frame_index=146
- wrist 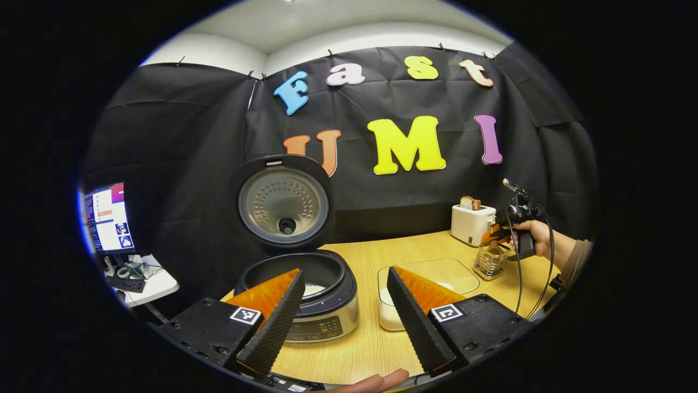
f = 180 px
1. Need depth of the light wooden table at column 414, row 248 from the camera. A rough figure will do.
63 centimetres
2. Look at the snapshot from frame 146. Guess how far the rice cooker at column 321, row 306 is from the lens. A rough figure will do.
19 centimetres
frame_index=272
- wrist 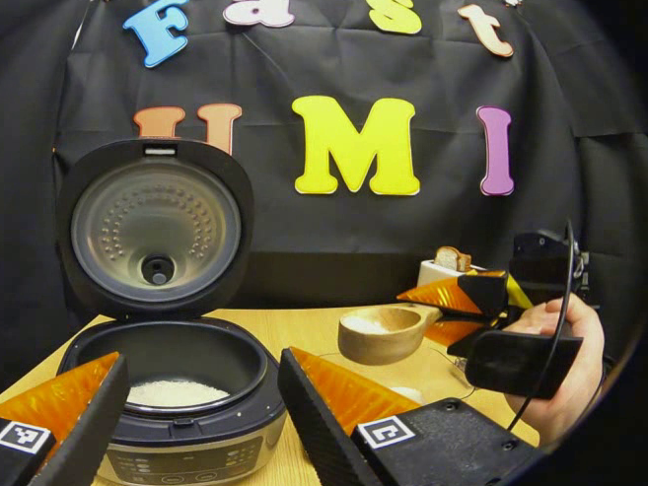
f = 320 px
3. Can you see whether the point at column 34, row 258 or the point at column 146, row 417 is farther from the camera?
The point at column 34, row 258
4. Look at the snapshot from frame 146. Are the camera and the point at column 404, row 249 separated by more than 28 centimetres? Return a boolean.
True
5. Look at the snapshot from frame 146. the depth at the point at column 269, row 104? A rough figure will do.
84 centimetres
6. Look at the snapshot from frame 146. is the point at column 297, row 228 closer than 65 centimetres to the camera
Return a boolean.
True
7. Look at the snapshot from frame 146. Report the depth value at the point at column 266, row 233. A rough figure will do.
33 centimetres
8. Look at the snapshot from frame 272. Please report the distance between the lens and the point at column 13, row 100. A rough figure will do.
44 centimetres
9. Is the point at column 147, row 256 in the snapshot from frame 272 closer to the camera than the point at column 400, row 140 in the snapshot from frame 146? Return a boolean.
True
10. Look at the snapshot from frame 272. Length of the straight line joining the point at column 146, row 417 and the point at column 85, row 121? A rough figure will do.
89 centimetres
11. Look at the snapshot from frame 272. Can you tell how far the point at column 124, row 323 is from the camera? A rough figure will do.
29 centimetres
